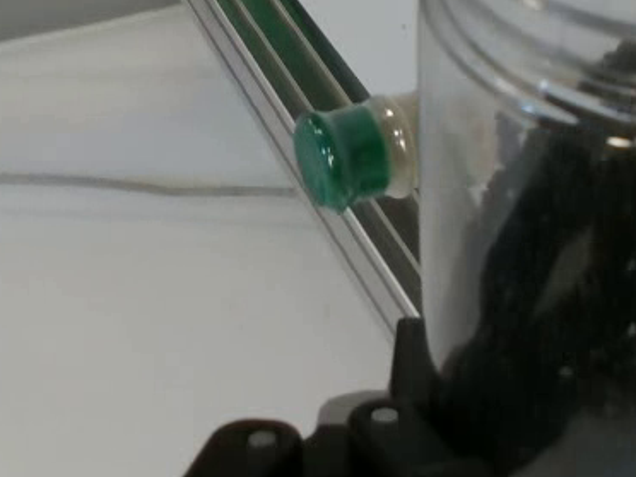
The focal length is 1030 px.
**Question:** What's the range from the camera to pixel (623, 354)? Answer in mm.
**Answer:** Pixel (623, 354) sits about 127 mm away.

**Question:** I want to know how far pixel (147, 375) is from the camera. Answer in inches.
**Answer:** It's 27.0 in away.

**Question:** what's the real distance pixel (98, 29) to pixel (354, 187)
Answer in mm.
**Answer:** Straight line: 628 mm.

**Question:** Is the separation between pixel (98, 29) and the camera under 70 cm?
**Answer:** No

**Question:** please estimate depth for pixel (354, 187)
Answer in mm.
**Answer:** Its depth is about 359 mm.

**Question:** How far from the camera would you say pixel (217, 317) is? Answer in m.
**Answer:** It's about 0.718 m away.

